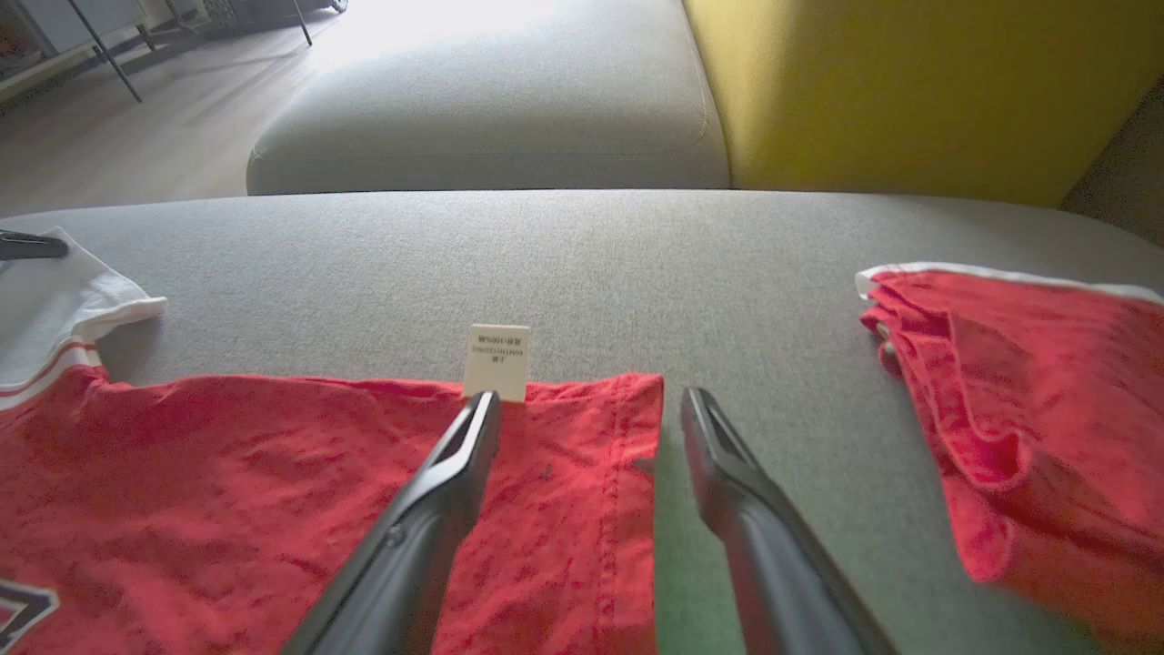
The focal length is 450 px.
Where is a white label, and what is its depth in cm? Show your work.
Location: (498, 342)
Opposite edges: (466, 359), (527, 365)
Size in the image = sqrt((527 - 466)**2 + (365 - 359)**2) = 61 px
True size ~ 2.6 cm
Depth = focal length * true size / size in the image = 450 * 2.6 / 61 = 19.2 cm
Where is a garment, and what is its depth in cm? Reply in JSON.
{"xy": [1028, 353], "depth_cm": 15.8}
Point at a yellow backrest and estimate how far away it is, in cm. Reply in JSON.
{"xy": [964, 98], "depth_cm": 34.6}
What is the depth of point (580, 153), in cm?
48.0
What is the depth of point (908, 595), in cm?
14.8
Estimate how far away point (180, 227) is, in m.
0.334
